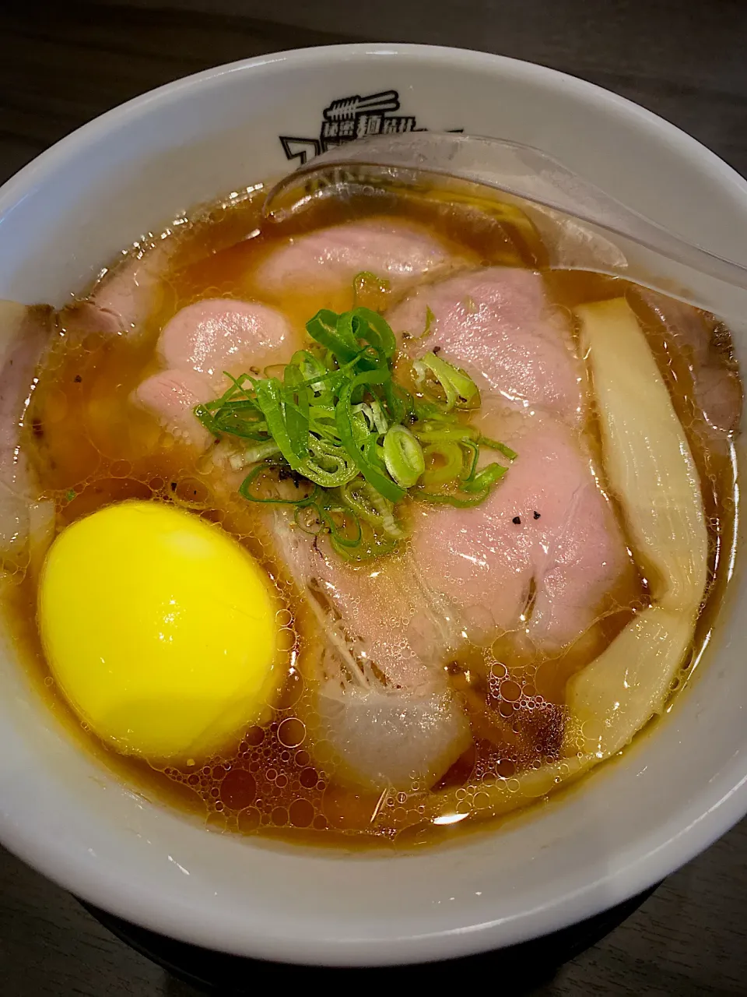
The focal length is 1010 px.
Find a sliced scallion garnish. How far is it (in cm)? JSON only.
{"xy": [355, 435], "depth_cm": 20.9}
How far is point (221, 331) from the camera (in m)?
0.232
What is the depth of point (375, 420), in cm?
21.2
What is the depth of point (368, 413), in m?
0.212
